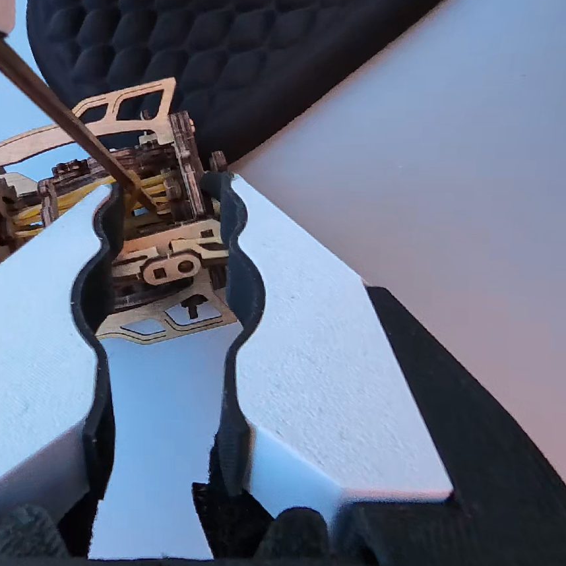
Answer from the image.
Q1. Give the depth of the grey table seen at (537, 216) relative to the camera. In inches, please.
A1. 7.7 in

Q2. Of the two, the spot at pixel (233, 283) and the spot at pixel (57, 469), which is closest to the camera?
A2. the spot at pixel (57, 469)

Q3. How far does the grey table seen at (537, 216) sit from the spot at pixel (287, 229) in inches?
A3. 4.5 in

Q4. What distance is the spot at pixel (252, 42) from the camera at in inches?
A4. 7.4 in

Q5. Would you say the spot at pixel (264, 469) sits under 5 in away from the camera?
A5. yes

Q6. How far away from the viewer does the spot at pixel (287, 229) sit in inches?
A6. 4.4 in

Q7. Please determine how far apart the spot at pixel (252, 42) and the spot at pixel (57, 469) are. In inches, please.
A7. 6.5 in

